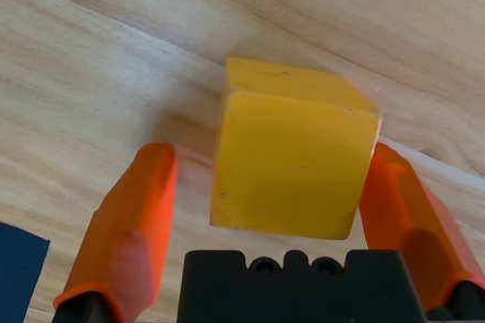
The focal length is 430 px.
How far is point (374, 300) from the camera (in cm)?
7.2
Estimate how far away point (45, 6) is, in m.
0.130
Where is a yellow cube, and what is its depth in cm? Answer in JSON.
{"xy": [290, 150], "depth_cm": 10.9}
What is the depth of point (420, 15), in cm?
13.7
